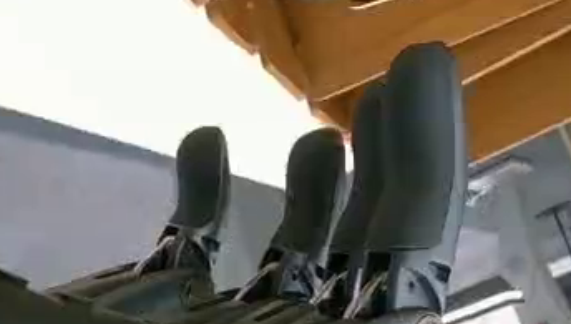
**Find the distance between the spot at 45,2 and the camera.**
33.2 centimetres

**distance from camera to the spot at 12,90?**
39.2 centimetres

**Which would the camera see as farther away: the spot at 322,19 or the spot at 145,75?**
the spot at 145,75

